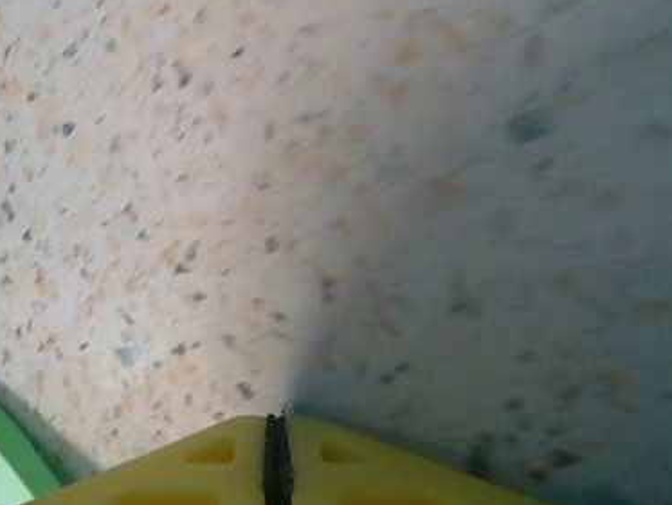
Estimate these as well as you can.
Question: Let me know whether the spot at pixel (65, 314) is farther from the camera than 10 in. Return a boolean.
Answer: false

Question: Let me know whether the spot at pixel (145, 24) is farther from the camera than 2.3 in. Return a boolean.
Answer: true

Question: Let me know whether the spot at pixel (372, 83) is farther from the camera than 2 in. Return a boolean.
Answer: true

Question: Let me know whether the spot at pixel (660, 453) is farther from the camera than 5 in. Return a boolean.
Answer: false

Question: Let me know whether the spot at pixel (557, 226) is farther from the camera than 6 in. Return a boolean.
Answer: false

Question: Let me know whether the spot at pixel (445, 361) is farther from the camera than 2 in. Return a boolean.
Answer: true

